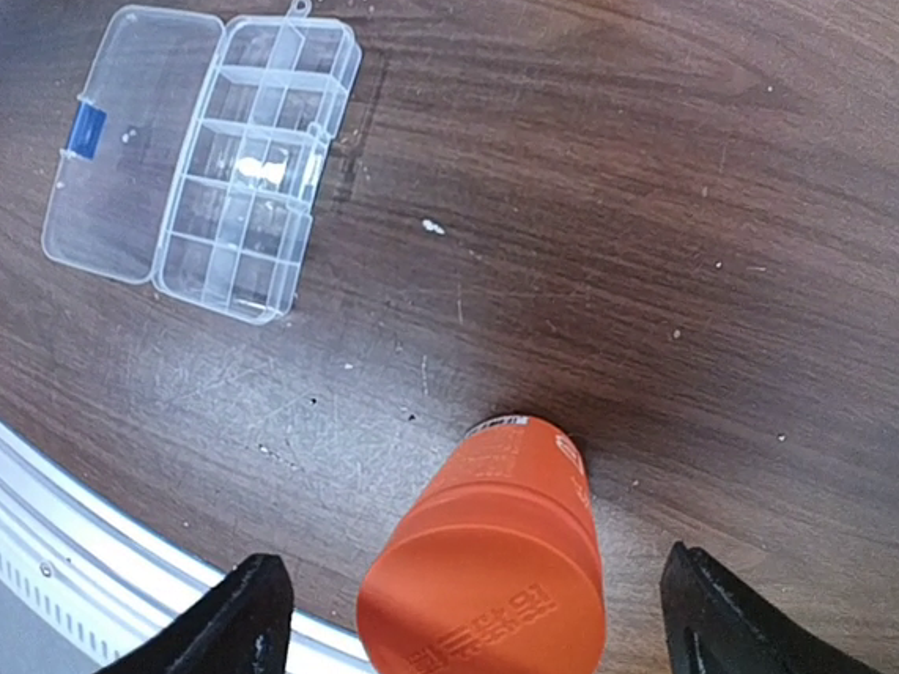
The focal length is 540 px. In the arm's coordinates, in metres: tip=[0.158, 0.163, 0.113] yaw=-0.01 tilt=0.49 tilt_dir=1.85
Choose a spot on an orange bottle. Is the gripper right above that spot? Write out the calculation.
Orange bottle: pixel (482, 591)
Where the gripper would land: (476, 586)
Offset right in the picture ~ 0.002 m
Offset up in the picture ~ 0.000 m
Picture right, in the arm's axes = (cos(yaw), sin(yaw)) = (cos(-0.01), sin(-0.01)) = (1.000, -0.010)
Picture up, in the arm's axes = (-sin(yaw), cos(yaw)) = (0.010, 1.000)
Move = offset right * picture right + offset up * picture up = 0.002 * (1.000, -0.010) + 0.000 * (0.010, 1.000) = (0.002, 0.000) m
Goal = tip + move = (0.158, 0.163) + (0.002, 0.000) = (0.160, 0.163) m
Distance to move = sqrt(0.002**2 + 0.000**2) = 0.002 m
Lined up (within 0.02 m)? 0.002 < 0.02, so yes
